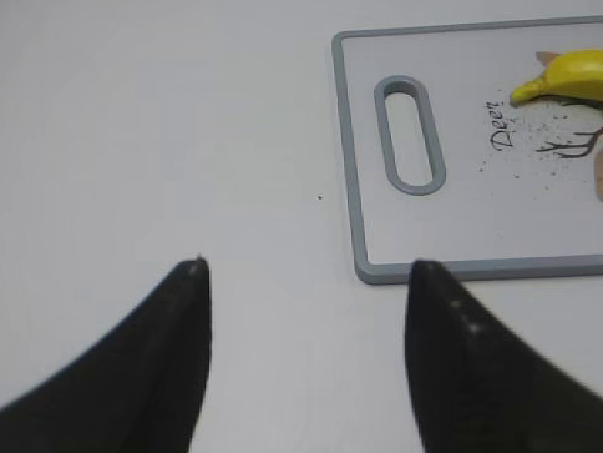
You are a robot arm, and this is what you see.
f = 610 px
Align with the cutting board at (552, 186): left or right?
Right, that's it.
would 10 cm of forward travel leave the gripper short of the cutting board
yep
